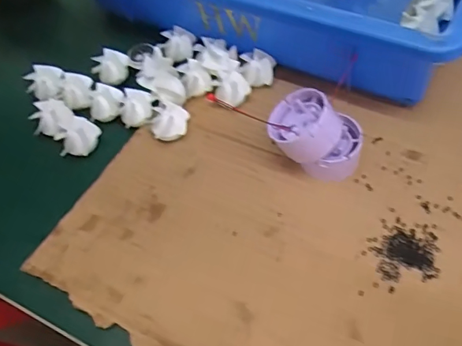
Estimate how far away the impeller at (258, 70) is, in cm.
38.0
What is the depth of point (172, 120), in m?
0.351
